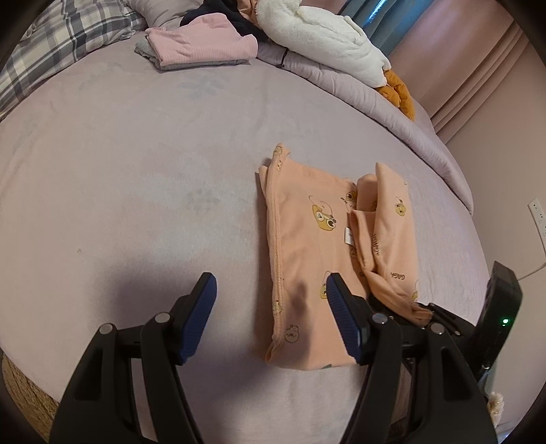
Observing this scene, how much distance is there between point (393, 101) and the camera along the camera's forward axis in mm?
624

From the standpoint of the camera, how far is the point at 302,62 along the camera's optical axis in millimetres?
469

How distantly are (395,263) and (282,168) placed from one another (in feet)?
0.563

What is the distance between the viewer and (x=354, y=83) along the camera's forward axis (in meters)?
0.500

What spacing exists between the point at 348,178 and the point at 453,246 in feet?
1.304

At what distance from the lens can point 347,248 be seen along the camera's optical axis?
8.34 inches

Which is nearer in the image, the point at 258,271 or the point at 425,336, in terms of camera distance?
the point at 425,336

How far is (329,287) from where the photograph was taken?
113 mm

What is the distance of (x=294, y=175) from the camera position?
0.759 feet

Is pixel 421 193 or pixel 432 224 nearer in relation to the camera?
pixel 432 224

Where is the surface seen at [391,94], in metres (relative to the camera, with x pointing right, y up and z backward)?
(0.466, 0.511, -0.615)

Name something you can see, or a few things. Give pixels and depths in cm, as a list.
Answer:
- lilac bedspread [137, 205]: 15.8 cm

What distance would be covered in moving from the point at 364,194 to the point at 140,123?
304 millimetres

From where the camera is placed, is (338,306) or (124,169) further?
(124,169)

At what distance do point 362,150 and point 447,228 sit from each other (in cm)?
33.7

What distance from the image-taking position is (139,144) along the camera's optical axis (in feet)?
0.614

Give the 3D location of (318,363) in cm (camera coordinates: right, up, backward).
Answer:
(3.5, -10.8, -13.3)

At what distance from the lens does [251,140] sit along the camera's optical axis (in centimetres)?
26.1
